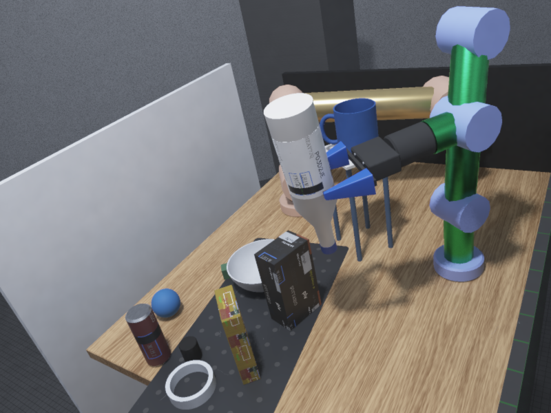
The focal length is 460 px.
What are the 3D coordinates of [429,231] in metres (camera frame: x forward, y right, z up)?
(1.156, 0.390, -0.064)

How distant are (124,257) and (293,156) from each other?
2.895 ft

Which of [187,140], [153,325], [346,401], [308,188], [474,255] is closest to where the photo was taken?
[308,188]

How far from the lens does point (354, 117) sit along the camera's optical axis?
3.081 feet

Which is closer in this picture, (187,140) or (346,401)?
(346,401)

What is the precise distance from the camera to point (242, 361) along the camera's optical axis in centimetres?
83.5

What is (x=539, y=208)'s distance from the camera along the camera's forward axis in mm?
1148

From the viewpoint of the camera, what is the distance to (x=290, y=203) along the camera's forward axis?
1.340 meters

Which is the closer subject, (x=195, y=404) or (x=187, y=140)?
(x=195, y=404)

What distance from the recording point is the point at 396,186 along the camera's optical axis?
4.512ft

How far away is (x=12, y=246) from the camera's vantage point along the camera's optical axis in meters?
1.102

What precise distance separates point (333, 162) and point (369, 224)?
45.0 cm

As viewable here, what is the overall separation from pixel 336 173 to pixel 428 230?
1.448ft

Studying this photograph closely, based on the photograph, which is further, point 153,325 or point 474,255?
point 474,255

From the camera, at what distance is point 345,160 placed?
80.9 cm

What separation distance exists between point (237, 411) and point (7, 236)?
69.8 cm

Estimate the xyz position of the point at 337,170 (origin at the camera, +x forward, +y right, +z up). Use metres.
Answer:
(1.537, 0.208, 0.122)

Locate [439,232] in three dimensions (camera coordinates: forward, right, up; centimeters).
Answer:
(114.5, 41.3, -6.5)

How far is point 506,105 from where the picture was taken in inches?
48.99

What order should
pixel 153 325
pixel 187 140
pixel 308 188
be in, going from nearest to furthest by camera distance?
pixel 308 188
pixel 153 325
pixel 187 140

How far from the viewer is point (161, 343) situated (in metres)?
0.929

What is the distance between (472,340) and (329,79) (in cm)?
93.6

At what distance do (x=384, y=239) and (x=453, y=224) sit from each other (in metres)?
0.259
